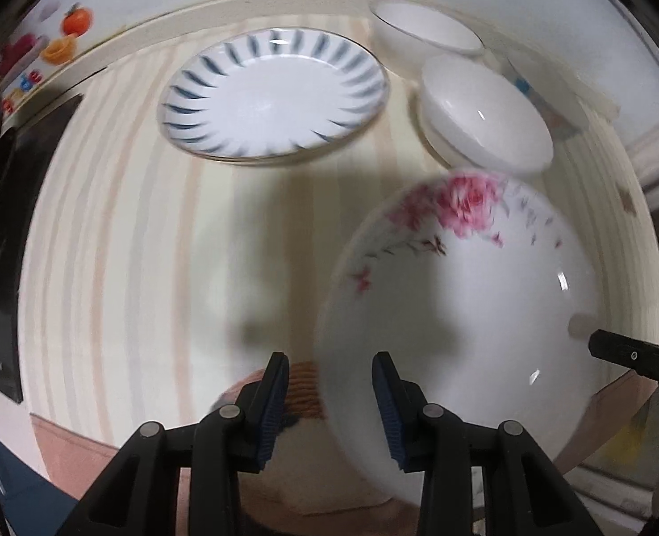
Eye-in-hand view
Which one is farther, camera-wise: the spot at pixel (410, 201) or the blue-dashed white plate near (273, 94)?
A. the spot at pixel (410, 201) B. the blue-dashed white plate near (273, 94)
B
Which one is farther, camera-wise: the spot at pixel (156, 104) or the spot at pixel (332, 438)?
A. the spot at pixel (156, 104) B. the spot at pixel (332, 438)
A
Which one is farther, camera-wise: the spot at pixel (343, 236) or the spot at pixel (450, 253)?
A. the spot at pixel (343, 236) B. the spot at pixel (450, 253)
A
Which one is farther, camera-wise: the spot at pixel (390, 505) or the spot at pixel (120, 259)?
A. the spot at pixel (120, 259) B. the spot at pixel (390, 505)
A
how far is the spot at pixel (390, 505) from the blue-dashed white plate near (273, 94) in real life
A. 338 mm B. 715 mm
A
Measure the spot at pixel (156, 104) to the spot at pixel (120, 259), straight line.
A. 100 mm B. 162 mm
B
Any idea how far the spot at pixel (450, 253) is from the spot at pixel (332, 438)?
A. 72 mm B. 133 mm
B
